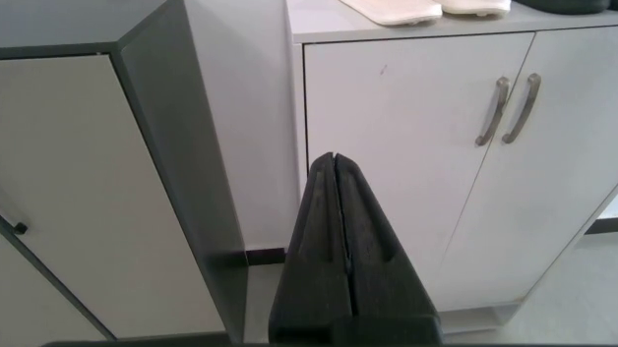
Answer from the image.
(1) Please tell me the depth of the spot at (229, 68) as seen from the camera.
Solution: Roughly 52.2 centimetres.
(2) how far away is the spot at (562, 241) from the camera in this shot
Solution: Roughly 50.4 centimetres.
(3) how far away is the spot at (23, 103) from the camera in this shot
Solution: Roughly 29.3 centimetres.
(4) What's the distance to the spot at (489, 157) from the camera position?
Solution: Roughly 38.6 centimetres.
